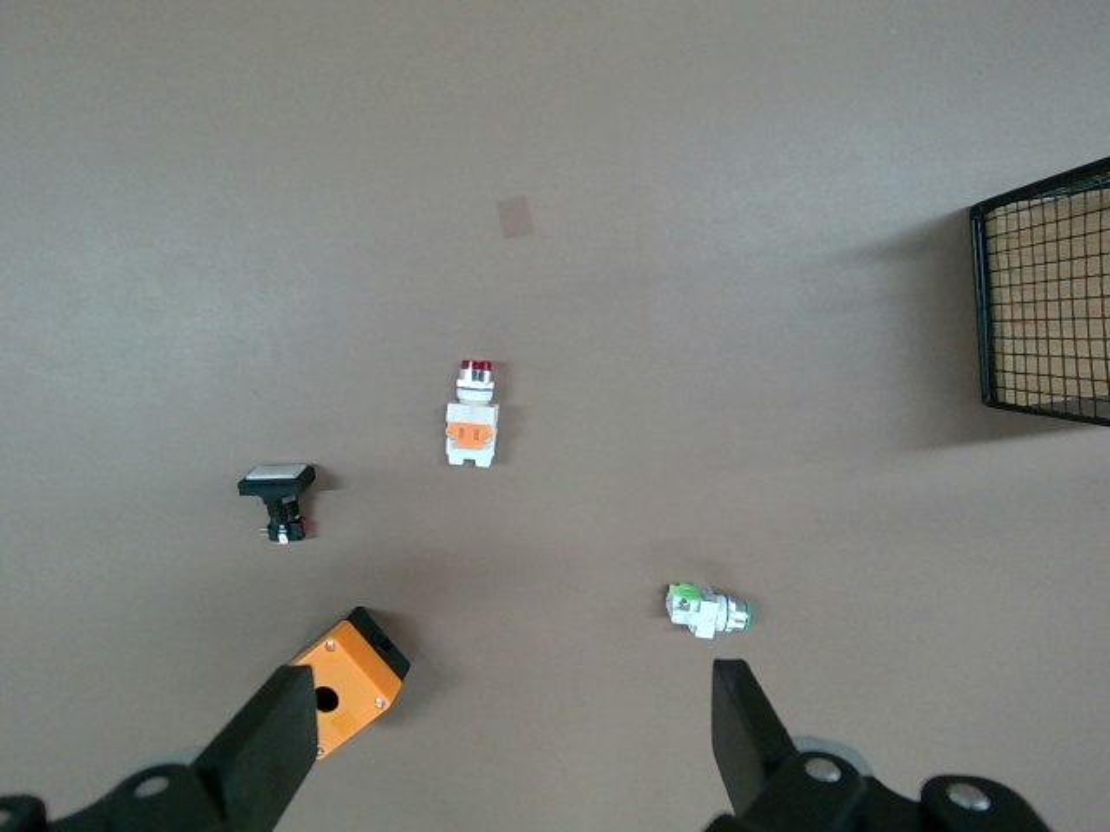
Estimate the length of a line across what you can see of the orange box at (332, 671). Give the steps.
True span ~ 7.4 cm
Edge pixels: (311, 645), (372, 720)
Apparent span = sqrt((372 - 311)**2 + (720 - 645)**2) = 97 px
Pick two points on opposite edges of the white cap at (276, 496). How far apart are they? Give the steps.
True span ~ 6.4 cm
Edge pixels: (276, 465), (276, 541)
Apparent span = 541 - 465 = 76 px
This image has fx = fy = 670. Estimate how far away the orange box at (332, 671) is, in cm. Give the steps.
Distance = focal length * true span / apparent span = 670 * 7.4 / 97 = 51.1 cm
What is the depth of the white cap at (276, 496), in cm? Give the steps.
Distance = focal length * true span / apparent span = 670 * 6.4 / 76 = 56.4 cm
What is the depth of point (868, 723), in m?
0.573
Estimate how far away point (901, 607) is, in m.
0.558
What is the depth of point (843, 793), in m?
0.098
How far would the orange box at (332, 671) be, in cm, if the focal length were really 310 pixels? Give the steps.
Distance = focal length * true span / apparent span = 310 * 7.4 / 97 = 23.6 cm
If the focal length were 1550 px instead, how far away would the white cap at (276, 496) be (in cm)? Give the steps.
Distance = focal length * true span / apparent span = 1550 * 6.4 / 76 = 130.5 cm
